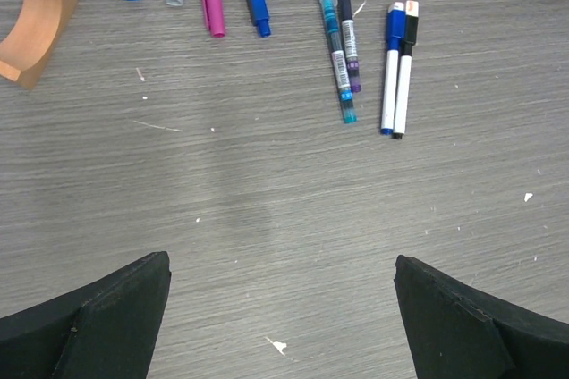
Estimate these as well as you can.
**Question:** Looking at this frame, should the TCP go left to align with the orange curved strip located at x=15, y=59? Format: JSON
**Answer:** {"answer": true}

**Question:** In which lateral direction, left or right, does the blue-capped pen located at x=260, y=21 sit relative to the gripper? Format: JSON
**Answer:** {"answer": "left"}

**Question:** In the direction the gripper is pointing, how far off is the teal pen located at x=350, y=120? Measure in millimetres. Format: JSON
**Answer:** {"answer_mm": 189}

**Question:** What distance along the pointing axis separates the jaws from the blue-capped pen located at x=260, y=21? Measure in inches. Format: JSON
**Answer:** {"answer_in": 8.9}

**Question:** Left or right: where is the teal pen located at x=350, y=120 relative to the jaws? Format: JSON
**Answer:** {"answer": "right"}

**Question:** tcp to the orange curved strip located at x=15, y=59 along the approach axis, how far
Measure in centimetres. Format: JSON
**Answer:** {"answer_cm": 16.5}

